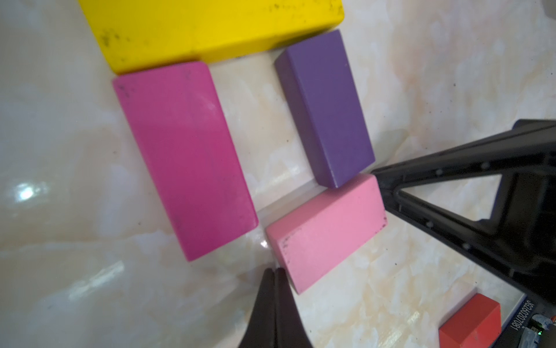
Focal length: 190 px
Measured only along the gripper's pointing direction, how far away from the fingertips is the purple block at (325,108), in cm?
roughly 2.4 cm
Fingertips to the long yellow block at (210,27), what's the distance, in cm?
roughly 10.1 cm
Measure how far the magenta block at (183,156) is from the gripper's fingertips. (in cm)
roughly 7.0 cm
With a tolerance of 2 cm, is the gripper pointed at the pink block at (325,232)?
no
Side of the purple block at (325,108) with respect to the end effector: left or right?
right
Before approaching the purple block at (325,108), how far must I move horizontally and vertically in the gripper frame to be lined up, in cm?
2.1 cm right, then 7.2 cm up
